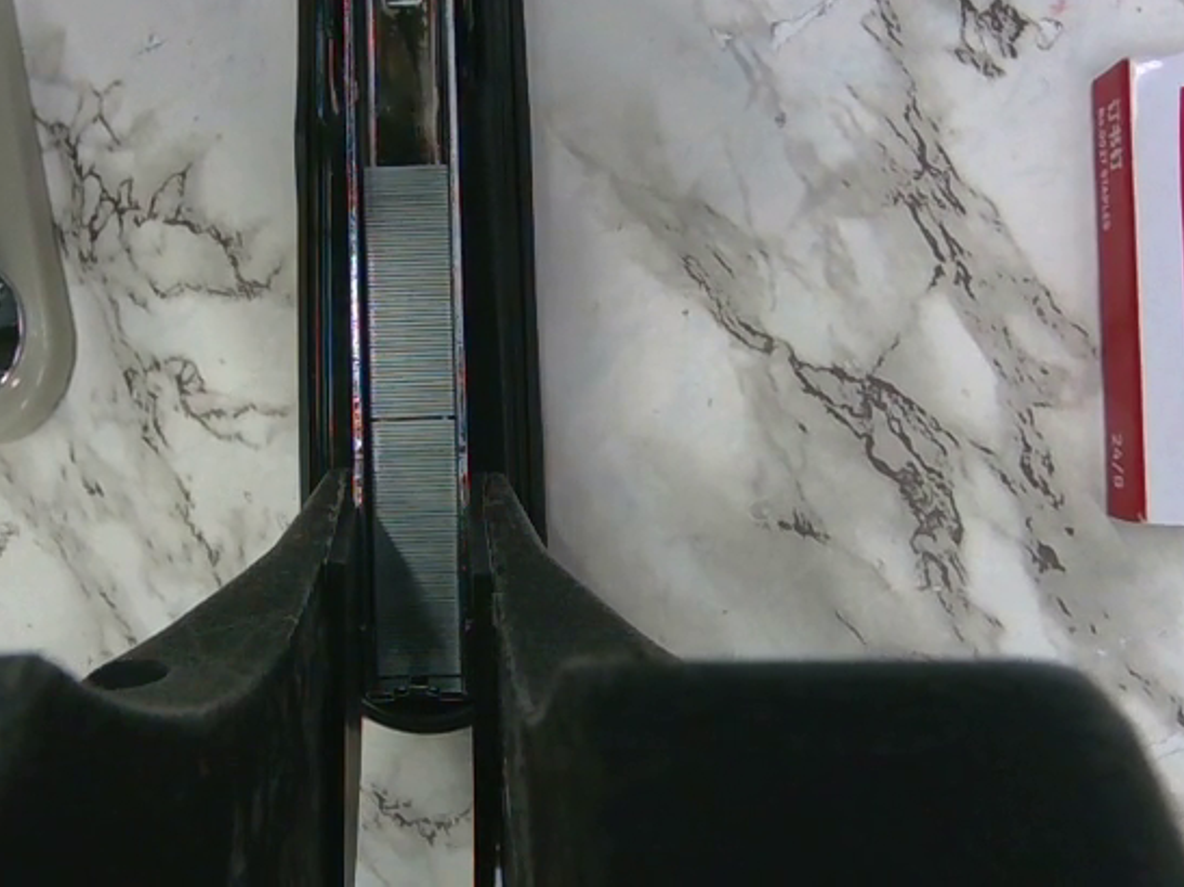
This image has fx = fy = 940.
<question>What gripper opening do I need for the silver staple strip at (405, 189)? Answer in a sentence.</question>
<answer>The silver staple strip at (405, 189) measures 1.2 cm across.</answer>
